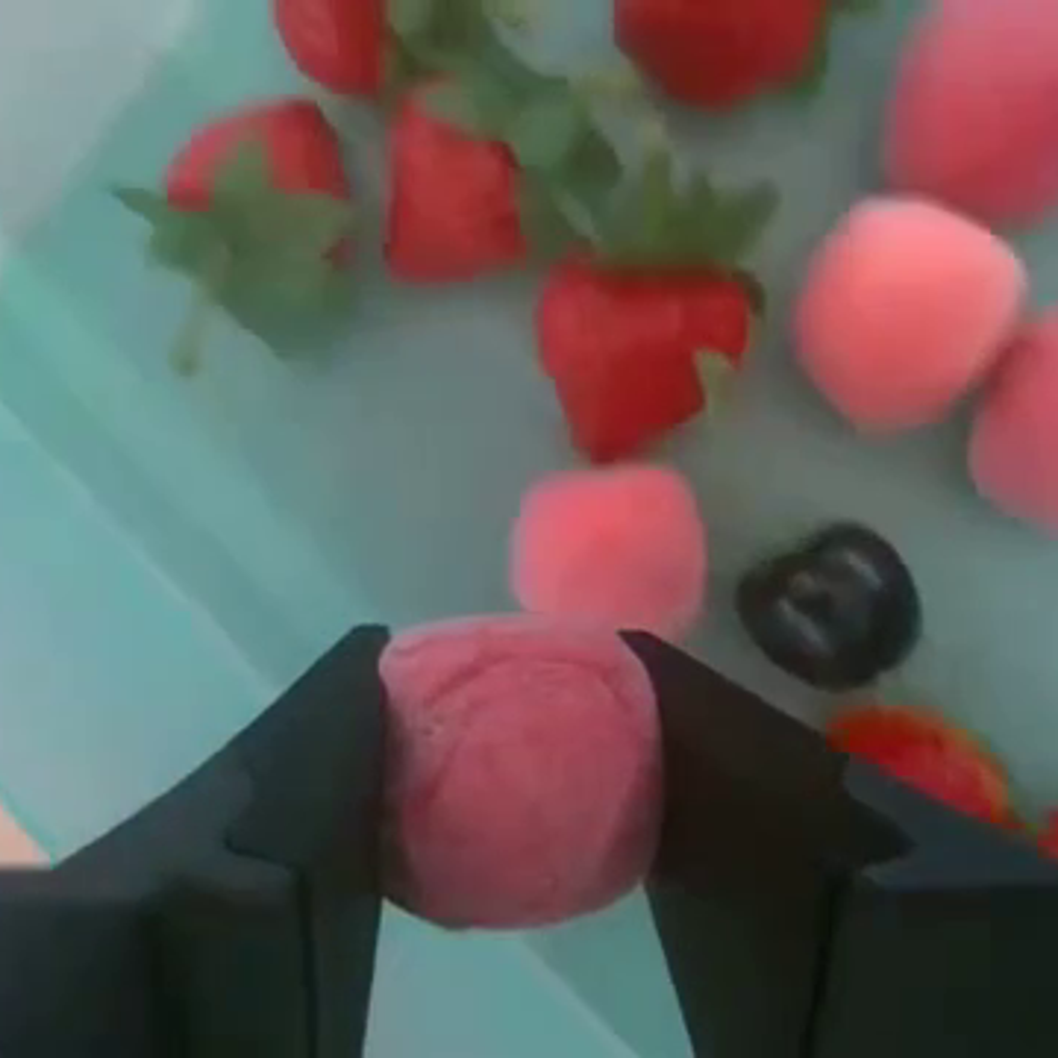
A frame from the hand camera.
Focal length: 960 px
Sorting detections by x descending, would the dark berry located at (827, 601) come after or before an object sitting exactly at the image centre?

before

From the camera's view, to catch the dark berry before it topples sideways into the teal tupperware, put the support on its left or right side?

left

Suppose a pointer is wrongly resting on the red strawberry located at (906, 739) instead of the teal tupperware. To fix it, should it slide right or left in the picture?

left

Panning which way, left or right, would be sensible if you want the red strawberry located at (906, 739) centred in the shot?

right

